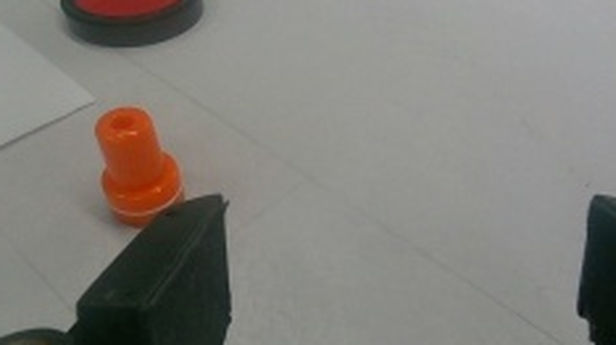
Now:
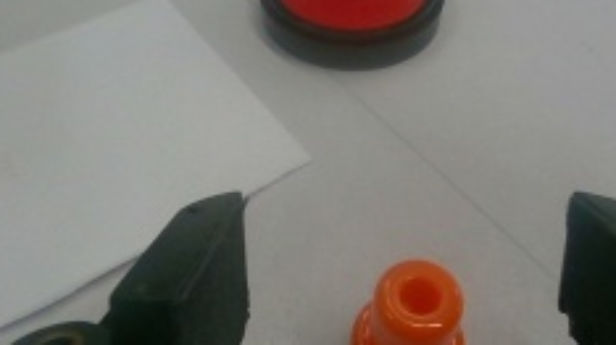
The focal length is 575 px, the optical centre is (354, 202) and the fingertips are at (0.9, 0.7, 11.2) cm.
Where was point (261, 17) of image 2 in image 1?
[65, 19]
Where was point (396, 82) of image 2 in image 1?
[168, 50]
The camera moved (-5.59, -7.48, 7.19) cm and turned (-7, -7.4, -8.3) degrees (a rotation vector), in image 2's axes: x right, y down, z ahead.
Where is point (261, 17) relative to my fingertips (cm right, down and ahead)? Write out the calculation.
In image 1: (65, 19)
Lens distortion: small
Without the rotation = (65, 19) rotated by (7, 7.4, 8.3) degrees = (174, -85)
Shift in y = -85 - 17 = -102 px
Pixels from centre = -85 - 202 = -287 px
Depth = (focal length · move down - pixels from centre · move ahead) / shift = (575 · (-7.48) - (-287) · 7.19) / (-102) = (-4301 - (-2063.53)) / (-102) = -2237.47 / (-102) = 21.9 cm
Right of the camera = (x - centre x) · depth / focal length = (261 - 354) · 21.9 / 575 = -3.5 cm
Down from the camera = (y - centre y) · depth / focal length = (17 - 202) · 21.9 / 575 = -7.0 cm
Offset = (right, down, depth) - fingertips = (-3.5, -7.0, 21.9) - (0.9, 0.7, 11.2) = (-4.4, -7.7, 10.7) cm
Would closing now pinch that exact spot? no
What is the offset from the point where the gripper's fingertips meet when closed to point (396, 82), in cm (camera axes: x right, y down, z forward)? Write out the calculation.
In image 1: (168, 50)
Lens distortion: small
Without the rotation = (168, 50) rotated by (7, 7.4, 8.3) degrees = (270, -43)
Shift in x = 270 - 396 = -126 px
Pixels from centre = 270 - 354 = -84 px
Depth = (focal length · move right - pixels from centre · move ahead) / shift = (575 · (-5.59) - (-84) · 7.19) / (-126) = (-3214.25 - (-603.96)) / (-126) = -2610.29 / (-126) = 20.7 cm
Right of the camera = (x - centre x) · depth / focal length = (396 - 354) · 20.7 / 575 = 1.5 cm
Down from the camera = (y - centre y) · depth / focal length = (82 - 202) · 20.7 / 575 = -4.3 cm
Offset = (right, down, depth) - fingertips = (1.5, -4.3, 20.7) - (0.9, 0.7, 11.2) = (0.6, -5.0, 9.5) cm
Would closing now pinch that exact spot? no
